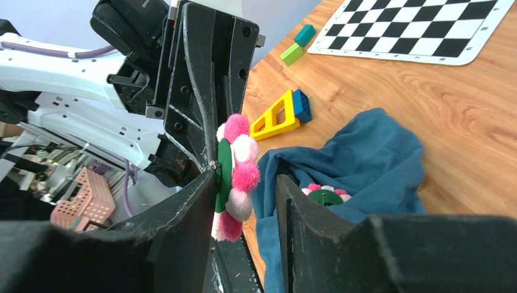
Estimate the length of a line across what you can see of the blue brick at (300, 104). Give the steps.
Actual size ≈ 7.0 cm
Opposite edges: (298, 89), (304, 123)
Size in pixels = √((304 − 298)² + (123 − 89)²) = 35 px
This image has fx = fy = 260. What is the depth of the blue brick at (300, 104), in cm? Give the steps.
Depth = focal length × actual size ÷ size in pixels = 260 × 7.0 ÷ 35 = 52.0 cm
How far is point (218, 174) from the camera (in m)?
0.144
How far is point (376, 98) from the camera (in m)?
0.433
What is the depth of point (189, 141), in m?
0.206
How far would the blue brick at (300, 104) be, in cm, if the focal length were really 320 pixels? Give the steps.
Depth = focal length × actual size ÷ size in pixels = 320 × 7.0 ÷ 35 = 64.0 cm
